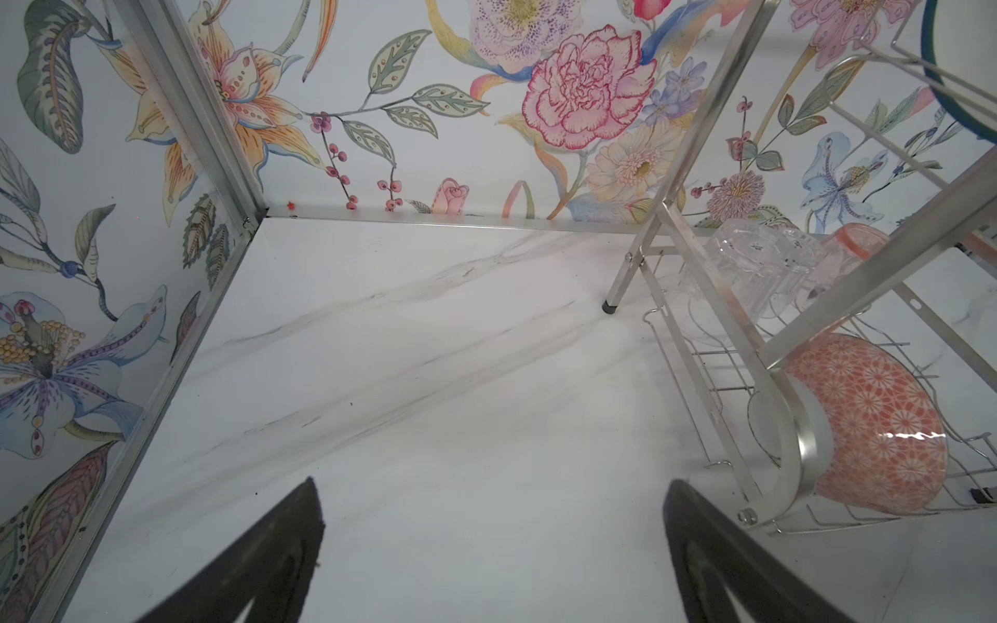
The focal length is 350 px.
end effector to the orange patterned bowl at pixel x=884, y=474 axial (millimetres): 82
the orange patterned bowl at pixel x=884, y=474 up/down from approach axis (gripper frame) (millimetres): 95 down
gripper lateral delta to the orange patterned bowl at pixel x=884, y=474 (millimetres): 240 to the right
